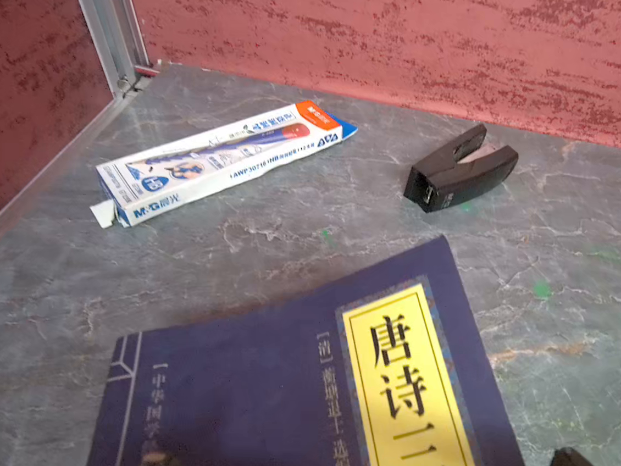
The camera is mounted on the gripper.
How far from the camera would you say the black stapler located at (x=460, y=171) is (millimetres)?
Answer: 291 millimetres
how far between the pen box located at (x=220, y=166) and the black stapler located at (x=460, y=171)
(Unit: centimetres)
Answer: 18.2 centimetres
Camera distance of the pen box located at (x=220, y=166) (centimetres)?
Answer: 27.1 centimetres
